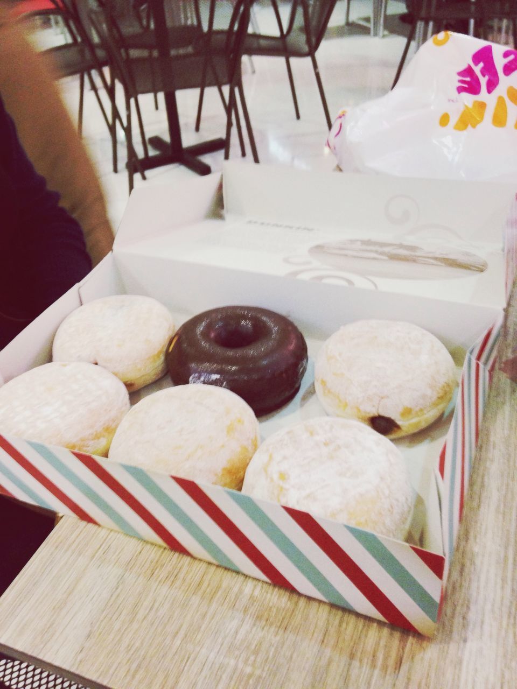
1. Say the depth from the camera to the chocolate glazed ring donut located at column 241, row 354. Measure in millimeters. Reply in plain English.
The distance between the lens and the chocolate glazed ring donut located at column 241, row 354 is 461 mm.
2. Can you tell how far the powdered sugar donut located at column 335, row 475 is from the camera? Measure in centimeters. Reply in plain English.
Relative to the camera, the powdered sugar donut located at column 335, row 475 sits at a depth of 35.3 cm.
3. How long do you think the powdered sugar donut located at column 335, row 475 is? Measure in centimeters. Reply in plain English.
The span of the powdered sugar donut located at column 335, row 475 along its longest direction is 8.4 cm.
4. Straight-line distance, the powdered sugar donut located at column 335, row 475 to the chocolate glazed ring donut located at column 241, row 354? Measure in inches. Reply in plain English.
The segment joining the powdered sugar donut located at column 335, row 475 and the chocolate glazed ring donut located at column 241, row 354 has a length of 5.2 in.
